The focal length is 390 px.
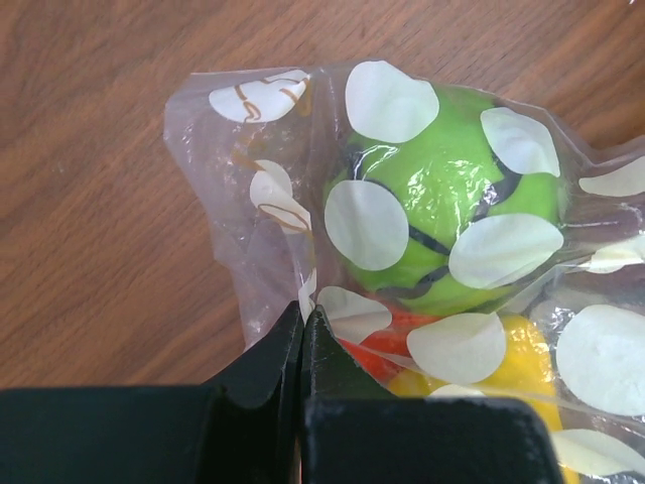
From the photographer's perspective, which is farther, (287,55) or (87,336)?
(87,336)

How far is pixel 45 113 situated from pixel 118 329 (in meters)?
0.112

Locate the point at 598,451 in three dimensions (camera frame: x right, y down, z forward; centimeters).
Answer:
(8.0, 6.1, 11.5)

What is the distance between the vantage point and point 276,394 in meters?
0.069

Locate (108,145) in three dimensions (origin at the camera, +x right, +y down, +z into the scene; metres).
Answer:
(-0.102, -0.046, 0.180)

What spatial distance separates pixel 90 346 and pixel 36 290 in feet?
0.131

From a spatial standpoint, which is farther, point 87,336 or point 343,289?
point 87,336

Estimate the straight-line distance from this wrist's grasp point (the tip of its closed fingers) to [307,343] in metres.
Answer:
0.046

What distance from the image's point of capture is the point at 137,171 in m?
0.184

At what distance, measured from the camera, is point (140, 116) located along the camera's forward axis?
176 mm

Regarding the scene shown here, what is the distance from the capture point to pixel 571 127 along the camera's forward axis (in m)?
0.182

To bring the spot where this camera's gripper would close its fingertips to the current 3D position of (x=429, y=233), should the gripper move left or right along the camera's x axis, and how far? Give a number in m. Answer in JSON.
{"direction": "right", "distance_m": 0.039}

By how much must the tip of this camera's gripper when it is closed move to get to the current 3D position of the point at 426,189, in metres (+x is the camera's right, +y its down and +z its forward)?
(0.038, -0.041, -0.029)

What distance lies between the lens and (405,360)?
12.7cm

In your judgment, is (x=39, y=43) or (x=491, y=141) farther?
(x=39, y=43)

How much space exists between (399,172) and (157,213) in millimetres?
126

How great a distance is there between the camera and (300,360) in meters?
0.093

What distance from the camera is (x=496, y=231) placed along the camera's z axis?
0.121m

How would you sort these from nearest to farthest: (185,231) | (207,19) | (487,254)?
1. (487,254)
2. (207,19)
3. (185,231)

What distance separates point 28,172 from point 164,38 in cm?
9.1

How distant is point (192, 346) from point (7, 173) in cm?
12.2

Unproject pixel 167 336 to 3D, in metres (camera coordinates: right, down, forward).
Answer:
(-0.088, 0.050, 0.213)

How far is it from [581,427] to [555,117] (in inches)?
5.21

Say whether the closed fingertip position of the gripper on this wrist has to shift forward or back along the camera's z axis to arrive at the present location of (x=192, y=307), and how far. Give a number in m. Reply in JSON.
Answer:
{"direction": "forward", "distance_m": 0.060}

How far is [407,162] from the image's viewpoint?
121mm

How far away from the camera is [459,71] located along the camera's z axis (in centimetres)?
17.3

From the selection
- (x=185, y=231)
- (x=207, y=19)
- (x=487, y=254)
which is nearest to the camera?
(x=487, y=254)
